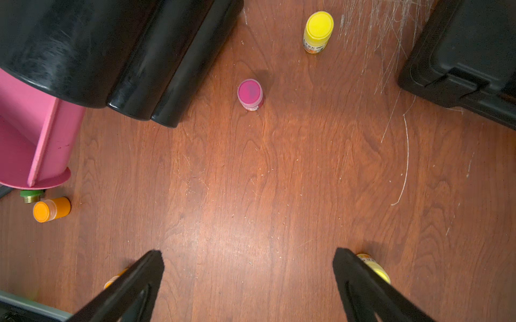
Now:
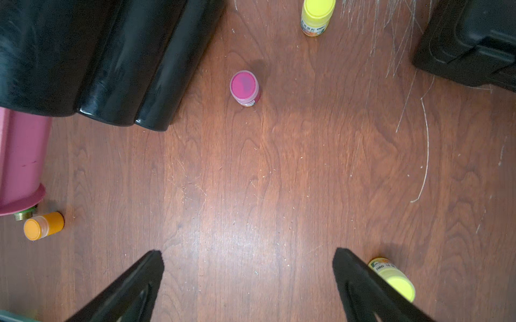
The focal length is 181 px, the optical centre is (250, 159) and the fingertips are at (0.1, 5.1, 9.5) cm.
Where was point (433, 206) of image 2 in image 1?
[410, 209]
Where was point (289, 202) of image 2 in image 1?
[284, 199]
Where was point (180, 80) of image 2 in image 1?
[192, 83]
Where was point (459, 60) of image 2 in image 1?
[434, 85]
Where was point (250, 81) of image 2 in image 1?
[255, 89]
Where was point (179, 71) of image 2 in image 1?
[193, 74]
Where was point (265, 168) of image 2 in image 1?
[264, 168]
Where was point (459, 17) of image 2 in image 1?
[433, 49]
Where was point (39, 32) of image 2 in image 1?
[92, 39]
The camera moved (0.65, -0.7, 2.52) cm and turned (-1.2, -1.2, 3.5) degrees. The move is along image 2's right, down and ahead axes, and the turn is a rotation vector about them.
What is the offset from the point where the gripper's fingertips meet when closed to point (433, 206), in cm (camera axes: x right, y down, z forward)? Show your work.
Match in image 1: (410, 209)
Lens distortion: small
Without the rotation = (410, 209) rotated by (1.2, 1.2, -3.5) degrees = (419, 196)
Shift in x = 419 - 433 = -14 px
Pixels from centre = 419 - 250 = 169 px
Depth = (focal length · move right - pixels from centre · move ahead) / shift = (181 · 0.65 - 169 · 2.52) / (-14) = (117.65 - 425.88) / (-14) = -308.23 / (-14) = 22.0 cm
Right of the camera ≈ 22.3 cm
Down from the camera ≈ 5.4 cm
From the fingertips = (right, down, depth) - fingertips = (22.3, 5.4, 22.0) - (0.1, 5.1, 9.5) = (22.2, 0.3, 12.5) cm
Between the fingers? no
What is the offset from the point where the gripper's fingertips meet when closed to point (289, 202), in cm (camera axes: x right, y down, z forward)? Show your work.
Match in image 1: (284, 199)
Lens distortion: small
Without the rotation = (284, 199) rotated by (1.2, 1.2, -3.5) degrees = (290, 193)
Shift in y = 193 - 202 = -9 px, too small to triangulate
Depth by eye ≈ 24.2 cm
Right of the camera ≈ 5.2 cm
Down from the camera ≈ 5.4 cm
From the fingertips = (right, down, depth) - fingertips = (5.2, 5.4, 24.2) - (0.1, 5.1, 9.5) = (5.1, 0.3, 14.7) cm
Between the fingers? no
